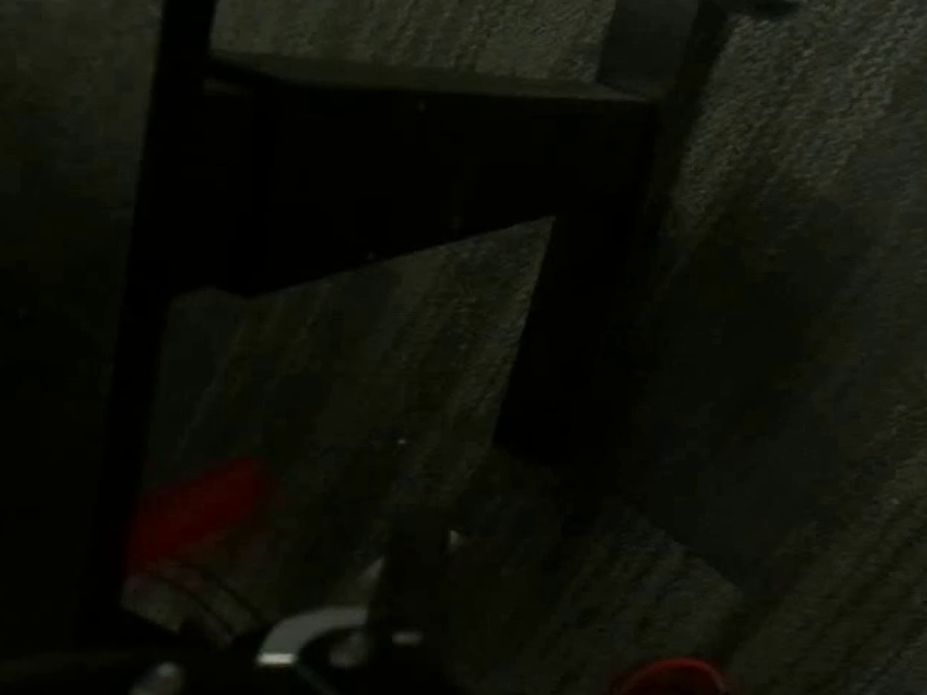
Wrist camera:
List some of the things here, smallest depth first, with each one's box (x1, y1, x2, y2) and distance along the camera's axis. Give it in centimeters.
red object: [125, 458, 266, 572]; 36.0 cm
black metal frame: [153, 53, 655, 295]; 40.0 cm

